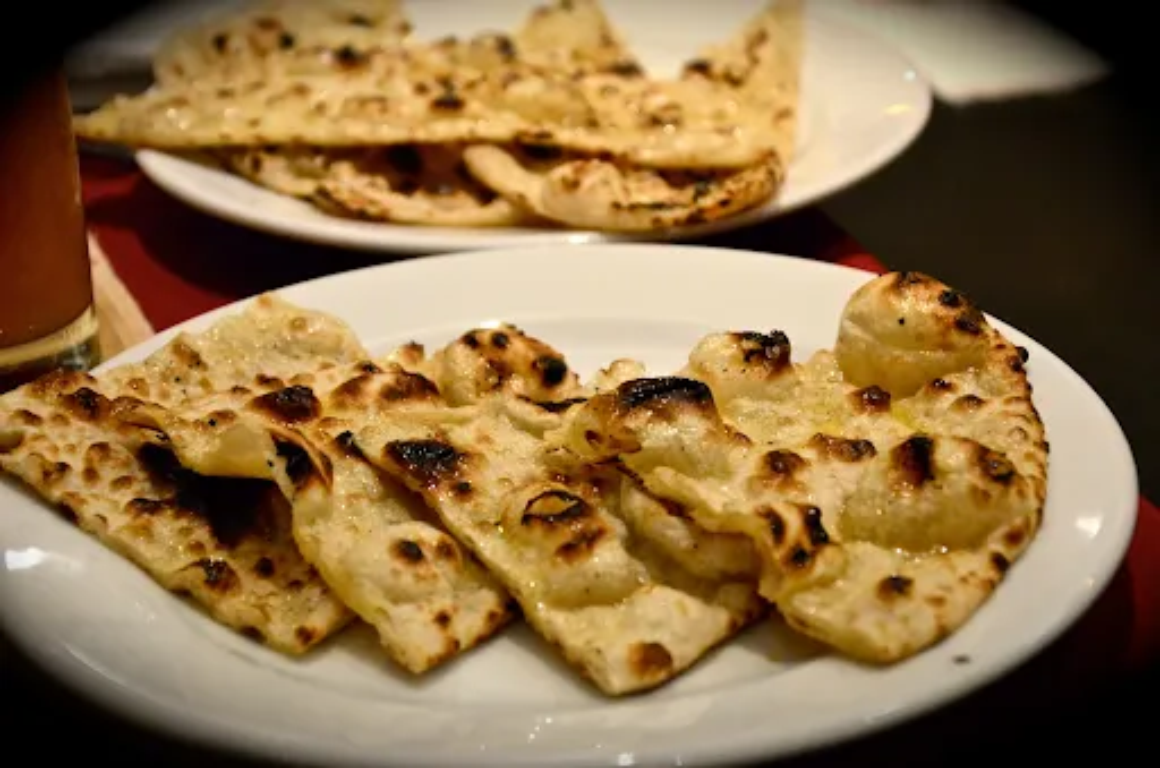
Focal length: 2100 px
Q1. Report the depth value at pixel [234, 558]. Answer in mm. Reply in plain English.
A1. Depth: 434 millimetres.

Q2. Which one is deeper in the image, pixel [173, 549] or pixel [343, 216]? Reply in plain English.
A2. Pixel [343, 216], I'd say.

Q3. How far back from the lens is the naan bread at [447, 112]? Answer in mm. Reply in plain English.
A3. Estimated at 664 millimetres.

Q4. How far does the camera sit from pixel [461, 513]? Answer in mm. Reply in plain English.
A4. I'd say 434 millimetres.

Q5. What's the length of the vector from the naan bread at [447, 112] to pixel [234, 558]? Answer in mm. Reply in plain English.
A5. I get 263 millimetres.

Q6. How far is pixel [343, 216] from pixel [173, 549]? Answer in mm. Reply in plain English.
A6. Roughly 209 millimetres.

